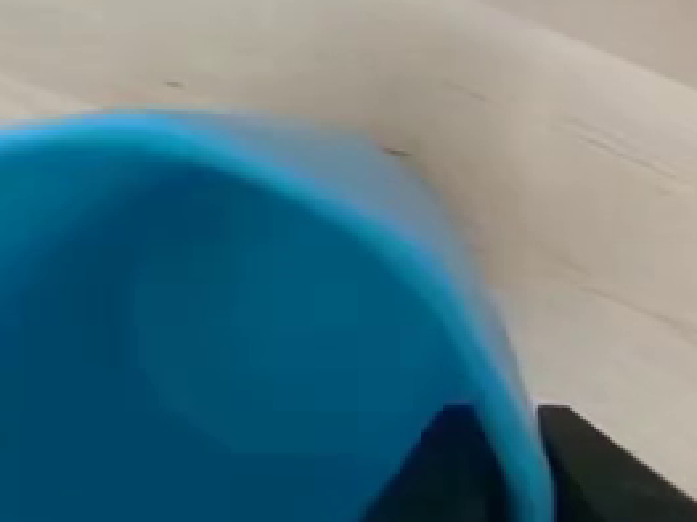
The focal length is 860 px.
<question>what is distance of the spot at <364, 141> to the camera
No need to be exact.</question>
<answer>Roughly 17 centimeters</answer>
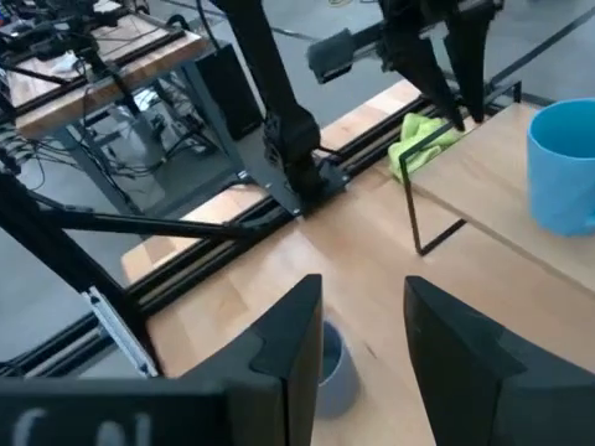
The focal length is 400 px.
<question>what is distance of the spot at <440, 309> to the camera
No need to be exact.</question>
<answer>Roughly 8 centimeters</answer>
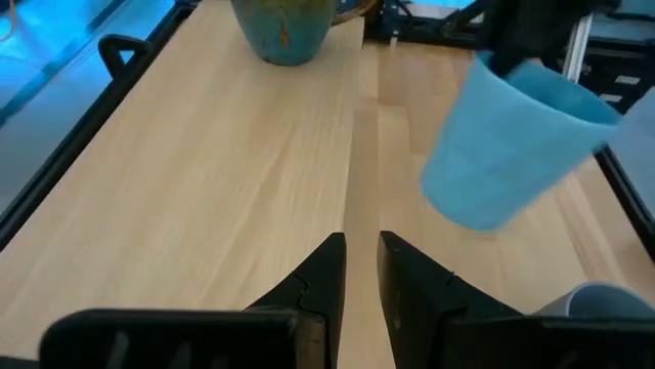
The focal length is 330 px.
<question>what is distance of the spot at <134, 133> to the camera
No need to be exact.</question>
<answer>Roughly 26 centimeters</answer>
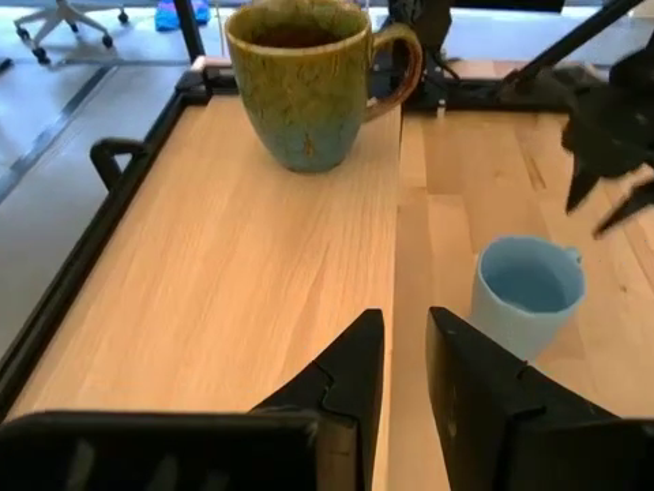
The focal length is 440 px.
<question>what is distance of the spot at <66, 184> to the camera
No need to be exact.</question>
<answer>Roughly 213 centimeters</answer>
